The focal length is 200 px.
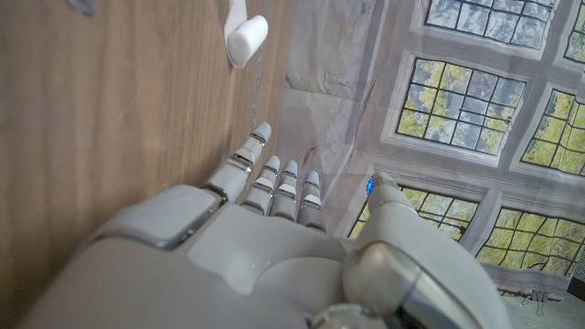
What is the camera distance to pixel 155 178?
0.337 feet

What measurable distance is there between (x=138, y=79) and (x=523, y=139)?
2.472ft

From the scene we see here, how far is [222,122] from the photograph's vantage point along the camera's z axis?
171 millimetres

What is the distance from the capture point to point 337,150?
0.509 metres

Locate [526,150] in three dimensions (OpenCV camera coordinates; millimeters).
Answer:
(577, -49, 508)

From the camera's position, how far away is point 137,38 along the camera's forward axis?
0.080 meters

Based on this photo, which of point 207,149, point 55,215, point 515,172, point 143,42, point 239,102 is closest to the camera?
point 55,215

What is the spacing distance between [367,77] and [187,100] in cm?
46.2

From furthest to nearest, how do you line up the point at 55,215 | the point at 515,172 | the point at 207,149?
1. the point at 515,172
2. the point at 207,149
3. the point at 55,215

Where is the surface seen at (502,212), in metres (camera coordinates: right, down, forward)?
(0.546, 0.100, 0.538)

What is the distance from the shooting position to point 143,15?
0.264ft

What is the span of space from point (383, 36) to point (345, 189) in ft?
1.124

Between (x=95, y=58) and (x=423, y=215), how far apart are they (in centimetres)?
63.5

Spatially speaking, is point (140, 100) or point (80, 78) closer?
point (80, 78)

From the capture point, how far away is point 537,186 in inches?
20.85

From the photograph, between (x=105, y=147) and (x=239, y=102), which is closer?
(x=105, y=147)

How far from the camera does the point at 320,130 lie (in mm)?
506

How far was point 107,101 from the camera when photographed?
0.236 ft

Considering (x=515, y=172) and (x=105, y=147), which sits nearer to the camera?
(x=105, y=147)

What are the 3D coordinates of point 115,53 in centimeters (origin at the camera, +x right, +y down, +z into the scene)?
(-6.4, -3.9, 7.2)

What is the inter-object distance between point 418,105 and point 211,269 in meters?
0.557

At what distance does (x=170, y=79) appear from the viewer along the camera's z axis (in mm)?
102

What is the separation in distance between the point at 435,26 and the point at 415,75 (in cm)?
10.1
